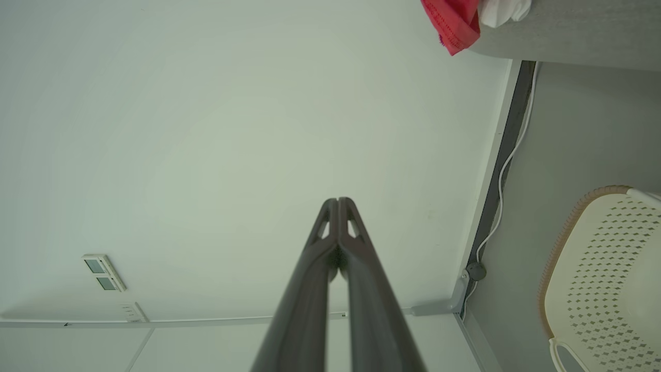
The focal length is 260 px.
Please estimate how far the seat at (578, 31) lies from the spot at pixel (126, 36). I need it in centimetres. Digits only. 70.4
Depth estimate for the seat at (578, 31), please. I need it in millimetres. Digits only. 169
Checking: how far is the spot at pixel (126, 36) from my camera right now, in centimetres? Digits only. 50.0
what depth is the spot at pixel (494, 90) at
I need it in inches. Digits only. 22.9
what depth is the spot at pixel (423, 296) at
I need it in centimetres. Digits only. 89.8
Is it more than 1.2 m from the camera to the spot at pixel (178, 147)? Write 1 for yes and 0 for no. 0
